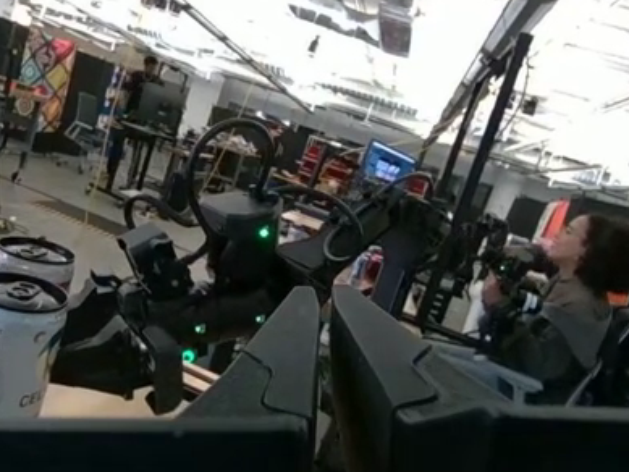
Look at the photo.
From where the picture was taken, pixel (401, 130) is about 5.27 m away.
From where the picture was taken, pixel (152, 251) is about 0.40 m away.
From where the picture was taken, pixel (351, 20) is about 5.07 m away.
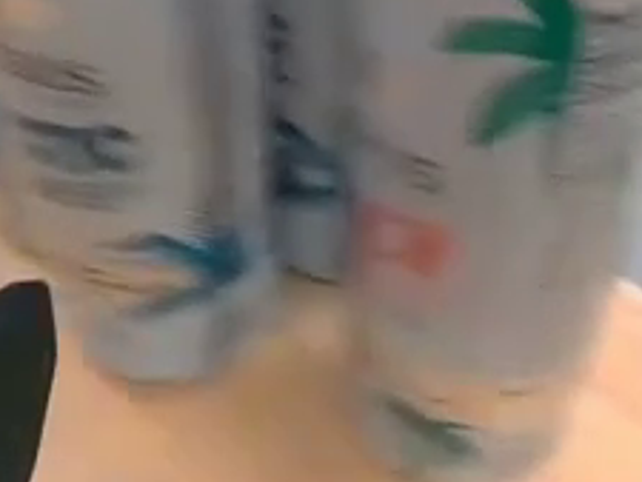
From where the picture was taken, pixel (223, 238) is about 0.21 m away.
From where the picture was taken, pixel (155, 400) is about 0.24 m away.
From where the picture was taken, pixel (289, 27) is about 0.20 m away.
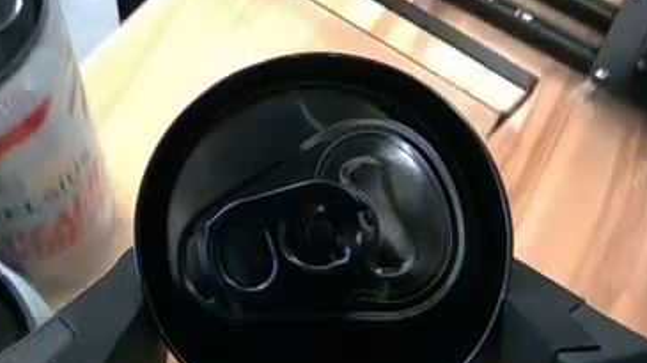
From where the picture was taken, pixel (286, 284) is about 0.09 m away.
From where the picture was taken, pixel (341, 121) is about 0.09 m away.
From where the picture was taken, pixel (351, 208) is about 0.09 m away.
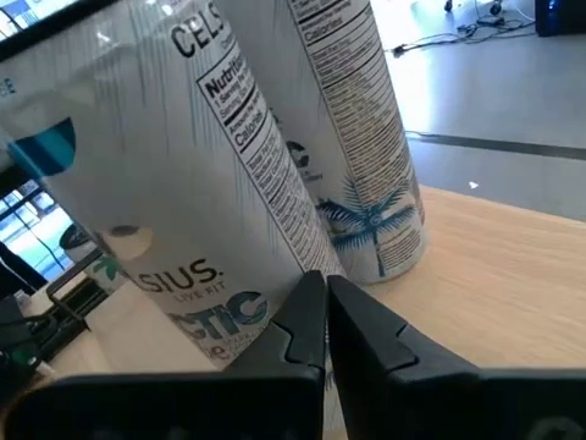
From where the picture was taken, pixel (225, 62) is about 0.09 m away.
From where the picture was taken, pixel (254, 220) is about 0.10 m away.
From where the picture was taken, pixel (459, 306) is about 0.17 m away.
